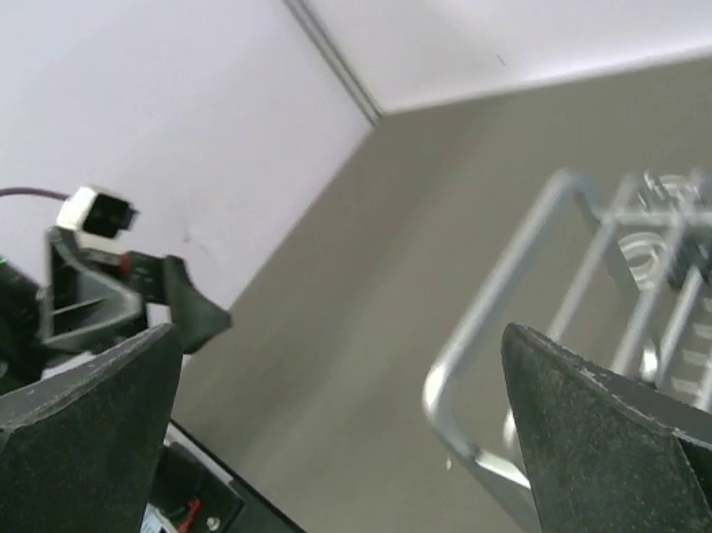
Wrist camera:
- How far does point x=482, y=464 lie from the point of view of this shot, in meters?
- 0.230 m
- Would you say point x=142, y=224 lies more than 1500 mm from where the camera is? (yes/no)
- no
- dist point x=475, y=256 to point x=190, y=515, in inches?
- 17.6 in
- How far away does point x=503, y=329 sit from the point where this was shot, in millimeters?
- 543 mm
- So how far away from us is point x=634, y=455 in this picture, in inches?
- 3.2 in
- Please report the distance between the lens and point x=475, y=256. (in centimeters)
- 64.3 cm
